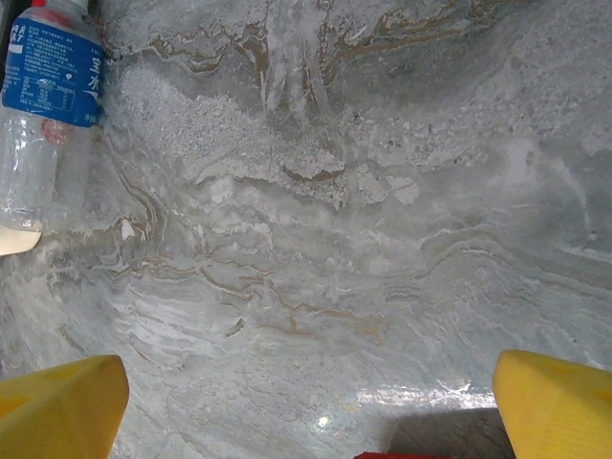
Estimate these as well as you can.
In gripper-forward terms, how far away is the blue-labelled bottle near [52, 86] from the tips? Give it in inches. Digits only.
9.4
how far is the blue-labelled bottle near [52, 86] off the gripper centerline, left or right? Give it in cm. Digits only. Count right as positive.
-19.9
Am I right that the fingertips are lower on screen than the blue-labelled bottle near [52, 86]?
yes
